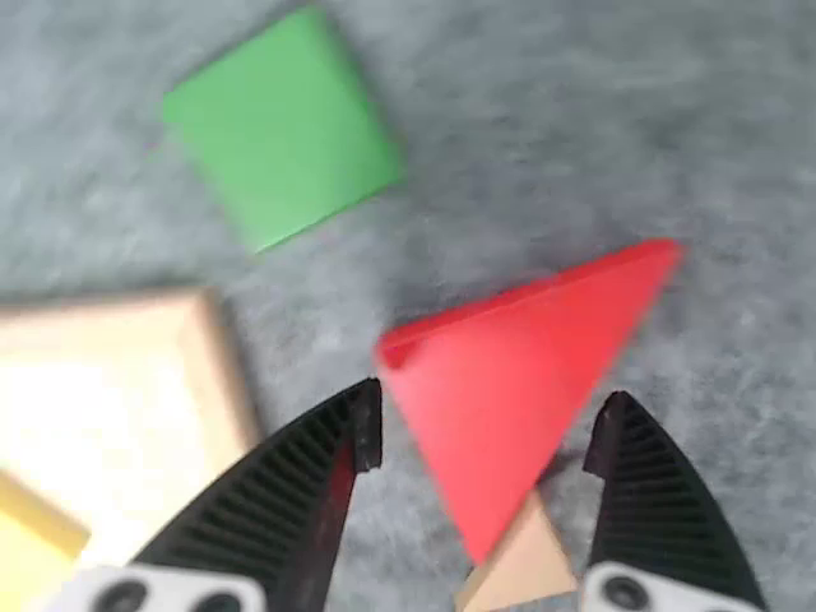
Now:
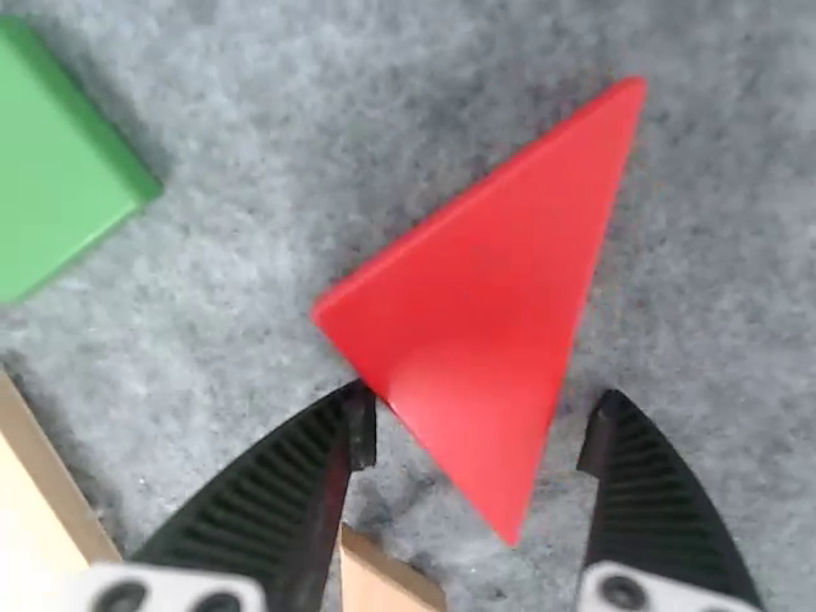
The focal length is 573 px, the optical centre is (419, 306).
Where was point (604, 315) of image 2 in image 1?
[756, 324]
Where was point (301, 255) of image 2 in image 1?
[511, 241]
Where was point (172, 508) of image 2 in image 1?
hidden
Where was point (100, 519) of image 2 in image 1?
hidden
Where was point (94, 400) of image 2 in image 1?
[293, 348]
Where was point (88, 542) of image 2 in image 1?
hidden
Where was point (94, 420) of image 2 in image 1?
[288, 366]
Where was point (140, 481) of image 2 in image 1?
hidden
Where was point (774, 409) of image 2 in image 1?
out of view
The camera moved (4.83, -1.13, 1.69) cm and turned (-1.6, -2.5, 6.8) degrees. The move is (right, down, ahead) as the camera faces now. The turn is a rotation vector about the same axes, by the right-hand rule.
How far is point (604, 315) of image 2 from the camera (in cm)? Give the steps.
In image 1: (756, 324)
Lens distortion: small
Corrected for the turn = (756, 324) rotated by (1.6, 2.5, -6.8) degrees = (789, 266)
Parallax in x = 789 - 604 = 185 px
Pixels from centre = 789 - 419 = 370 px
Depth = (focal length * move right - pixels from centre * move ahead) / parallax = (573 * 4.83 - 370 * 1.69) / 185 = (2767.59 - 625.3) / 185 = 2142.29 / 185 = 11.6 cm
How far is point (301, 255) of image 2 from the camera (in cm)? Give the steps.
In image 1: (511, 241)
Lens distortion: small
Corrected for the turn = (511, 241) rotated by (1.6, 2.5, -6.8) degrees = (528, 212)
Parallax in x = 528 - 301 = 227 px
Pixels from centre = 528 - 419 = 109 px
Depth = (focal length * move right - pixels from centre * move ahead) / parallax = (573 * 4.83 - 109 * 1.69) / 227 = (2767.59 - 184.21) / 227 = 2583.38 / 227 = 11.4 cm
